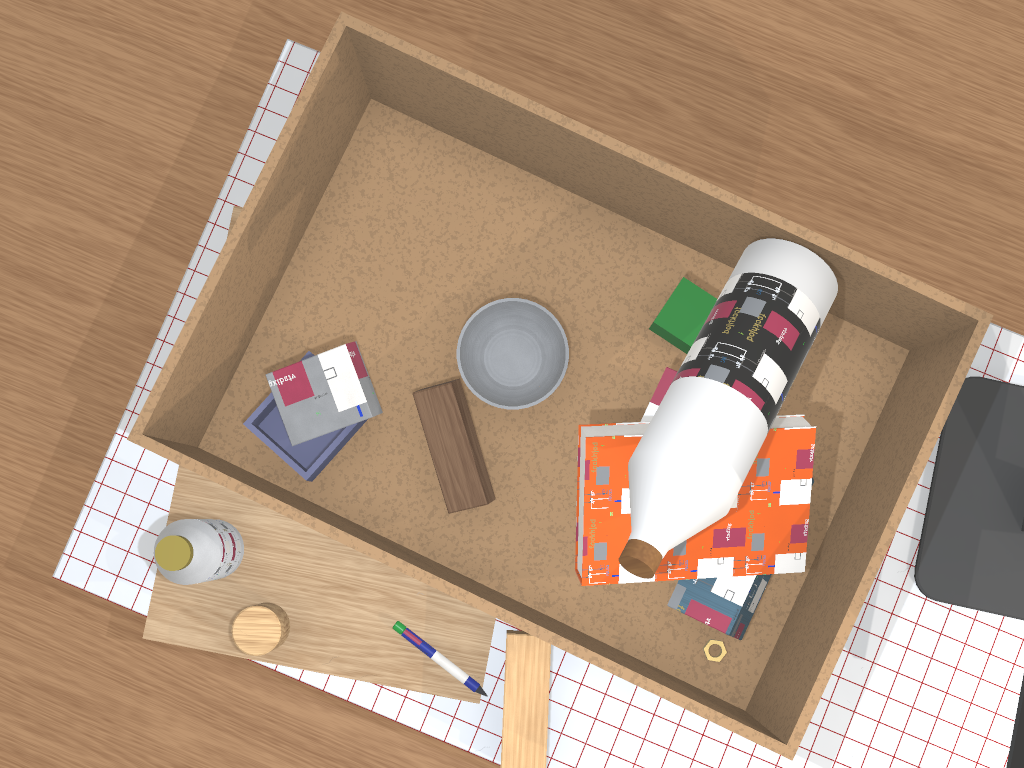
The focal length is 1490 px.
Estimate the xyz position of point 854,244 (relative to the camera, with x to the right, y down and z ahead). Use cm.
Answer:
(47.7, -19.4, 207.3)

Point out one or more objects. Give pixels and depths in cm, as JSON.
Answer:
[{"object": "bowl", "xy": [512, 353], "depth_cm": 144.1}, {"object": "block", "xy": [683, 315], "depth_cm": 139.6}]

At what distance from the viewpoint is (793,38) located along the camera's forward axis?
2.100 m

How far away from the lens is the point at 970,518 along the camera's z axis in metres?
1.423

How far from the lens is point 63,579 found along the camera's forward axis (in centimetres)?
142.9

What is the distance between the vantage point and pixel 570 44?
210.0cm

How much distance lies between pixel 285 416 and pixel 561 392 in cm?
26.6

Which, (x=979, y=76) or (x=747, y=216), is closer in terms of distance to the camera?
(x=747, y=216)

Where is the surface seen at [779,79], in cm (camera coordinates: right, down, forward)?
(37.6, -42.9, 209.5)

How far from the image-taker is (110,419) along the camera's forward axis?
80.82 inches

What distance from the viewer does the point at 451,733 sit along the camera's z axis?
141.5 cm

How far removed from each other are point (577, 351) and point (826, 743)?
0.442 meters

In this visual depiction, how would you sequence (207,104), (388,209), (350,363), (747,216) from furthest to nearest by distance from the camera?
1. (207,104)
2. (388,209)
3. (350,363)
4. (747,216)

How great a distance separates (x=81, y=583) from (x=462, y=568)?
36.6 cm

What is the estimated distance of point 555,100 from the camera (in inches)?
82.39

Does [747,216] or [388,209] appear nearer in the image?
[747,216]

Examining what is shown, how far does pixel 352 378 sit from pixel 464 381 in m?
0.108

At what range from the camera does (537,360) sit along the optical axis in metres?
1.440
